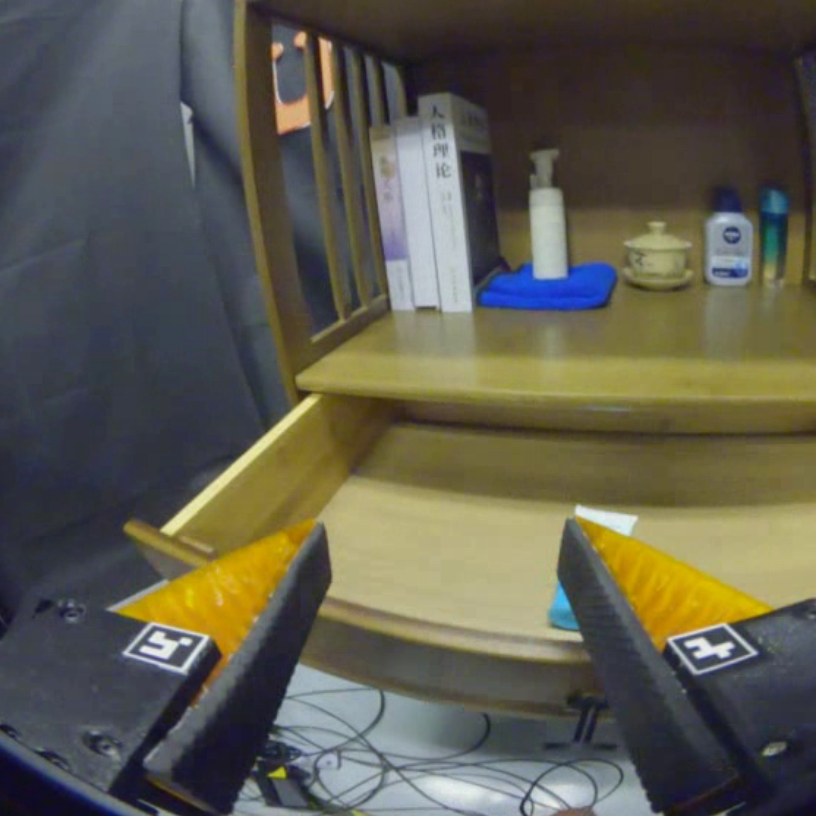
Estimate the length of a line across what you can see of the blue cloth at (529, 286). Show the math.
Real size ~ 14.2 cm
Edge pixels: (483, 288), (612, 285)
Apparent size = sqrt((612 - 483)**2 + (288 - 285)**2) = 129 px
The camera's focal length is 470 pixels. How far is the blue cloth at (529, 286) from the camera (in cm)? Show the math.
Distance = focal length * real size / apparent size = 470 * 14.2 / 129 = 51.7 cm
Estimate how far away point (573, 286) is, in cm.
48.3
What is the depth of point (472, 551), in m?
0.307
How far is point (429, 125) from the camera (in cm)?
42.7
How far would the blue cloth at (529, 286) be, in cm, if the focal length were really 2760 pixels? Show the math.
Distance = focal length * real size / apparent size = 2760 * 14.2 / 129 = 303.8 cm
